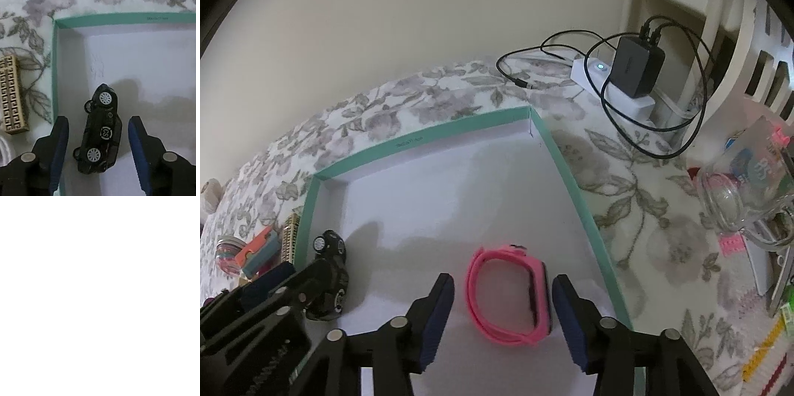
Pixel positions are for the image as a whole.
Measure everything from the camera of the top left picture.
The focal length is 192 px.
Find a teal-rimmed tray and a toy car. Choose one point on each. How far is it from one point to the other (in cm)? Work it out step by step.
Teal-rimmed tray: at (141, 18), depth ~ 20.5 cm
Toy car: at (100, 129), depth ~ 13.8 cm
Difference in the image plane ~ 11.4 cm
Depth difference = 20.5 - 13.8 = 6.7 cm
Total distance = sqrt(difference in the image plane**2 + depth difference**2) = sqrt(11.4**2 + 6.7**2) = 13.2 cm
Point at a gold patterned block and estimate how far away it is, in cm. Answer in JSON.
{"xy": [12, 95], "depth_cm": 16.8}
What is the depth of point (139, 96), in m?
0.184
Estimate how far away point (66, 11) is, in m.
0.237
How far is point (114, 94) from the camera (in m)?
0.152
